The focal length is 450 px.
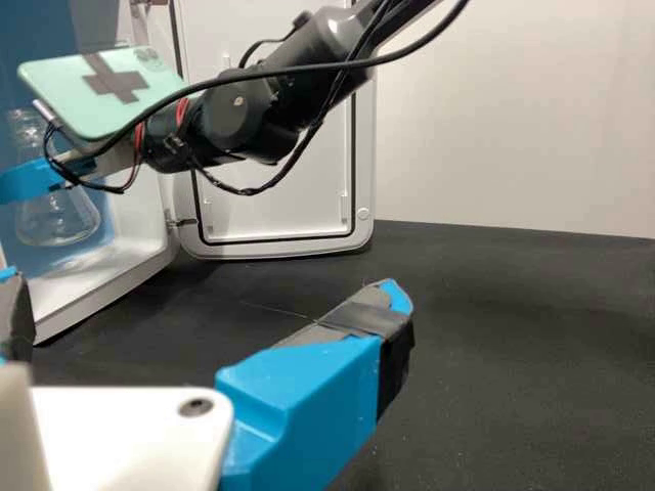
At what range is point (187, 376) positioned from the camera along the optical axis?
1.300ft

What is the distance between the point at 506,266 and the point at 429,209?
21.2 centimetres

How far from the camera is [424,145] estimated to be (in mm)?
766

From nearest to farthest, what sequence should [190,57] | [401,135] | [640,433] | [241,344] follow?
[640,433]
[241,344]
[190,57]
[401,135]

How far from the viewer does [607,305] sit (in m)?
0.509

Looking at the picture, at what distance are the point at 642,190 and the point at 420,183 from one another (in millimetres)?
330

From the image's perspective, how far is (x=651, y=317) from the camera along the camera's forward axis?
48.4 cm

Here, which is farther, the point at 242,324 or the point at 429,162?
the point at 429,162

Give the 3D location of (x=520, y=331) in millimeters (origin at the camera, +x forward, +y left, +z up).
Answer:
(459, -194, -84)

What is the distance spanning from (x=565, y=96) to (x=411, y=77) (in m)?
0.228

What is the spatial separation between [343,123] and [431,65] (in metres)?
0.222

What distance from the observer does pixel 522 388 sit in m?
0.378

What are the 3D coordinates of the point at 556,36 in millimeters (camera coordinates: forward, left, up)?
(669, -332, 304)

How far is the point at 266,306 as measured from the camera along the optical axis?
515 millimetres

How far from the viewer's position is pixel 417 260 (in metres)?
0.635

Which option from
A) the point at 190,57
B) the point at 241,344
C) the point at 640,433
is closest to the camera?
the point at 640,433

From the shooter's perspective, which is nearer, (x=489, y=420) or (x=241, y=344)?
(x=489, y=420)

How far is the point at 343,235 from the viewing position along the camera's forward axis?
650 millimetres

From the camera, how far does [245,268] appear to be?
0.618m

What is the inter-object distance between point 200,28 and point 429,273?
412mm

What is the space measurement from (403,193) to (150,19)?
45.9cm

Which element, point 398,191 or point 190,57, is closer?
point 190,57

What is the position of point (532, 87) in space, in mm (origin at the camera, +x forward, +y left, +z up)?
(697, -312, 240)
